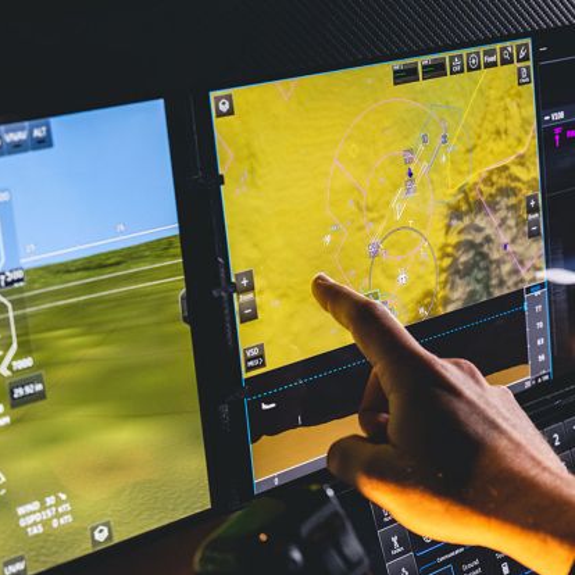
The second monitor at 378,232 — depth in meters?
about 0.94 meters
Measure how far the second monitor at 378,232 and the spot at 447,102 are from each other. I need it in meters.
about 0.08 meters
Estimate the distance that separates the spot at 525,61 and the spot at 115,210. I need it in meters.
about 0.28 meters
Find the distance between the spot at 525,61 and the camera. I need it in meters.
about 0.99 meters
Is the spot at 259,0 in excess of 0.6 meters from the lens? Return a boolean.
true
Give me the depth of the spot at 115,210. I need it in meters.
about 0.84 meters
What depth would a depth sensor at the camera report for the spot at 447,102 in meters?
about 0.96 meters
